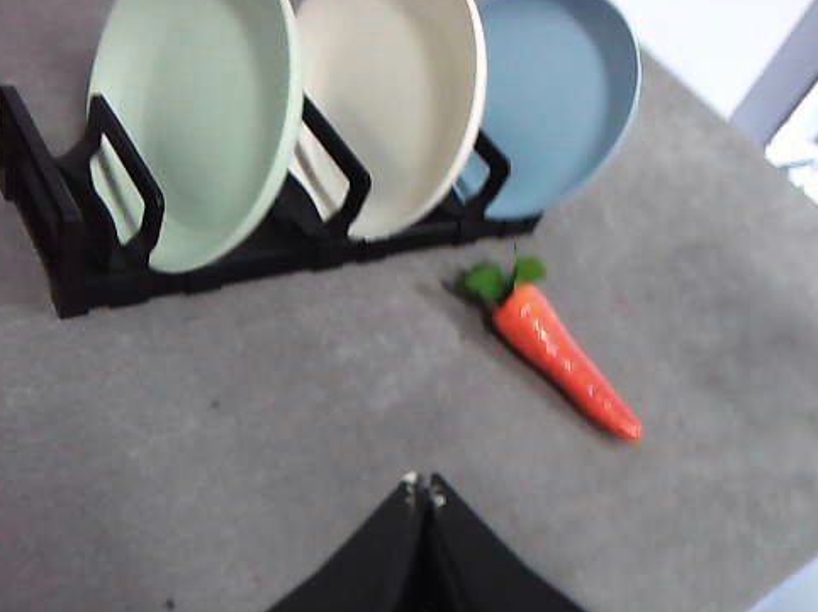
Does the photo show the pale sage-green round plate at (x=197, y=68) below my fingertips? No.
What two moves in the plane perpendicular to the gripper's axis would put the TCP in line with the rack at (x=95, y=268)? The sideways and vertical offset from the gripper's axis to the rack at (x=95, y=268) is 196 millimetres to the left and 47 millimetres down.
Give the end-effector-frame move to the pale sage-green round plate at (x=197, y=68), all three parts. Head 143 millimetres to the left, 65 millimetres up and 406 millimetres forward.
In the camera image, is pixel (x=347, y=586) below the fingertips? Yes.
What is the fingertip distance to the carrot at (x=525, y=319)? It measures 417 millimetres.
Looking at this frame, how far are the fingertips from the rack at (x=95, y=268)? Around 391 millimetres to the rack at (x=95, y=268).
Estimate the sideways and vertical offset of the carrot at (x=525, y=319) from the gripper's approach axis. The alignment correction needed for the carrot at (x=525, y=319) in the gripper's own frame is 72 millimetres to the right and 101 millimetres down.
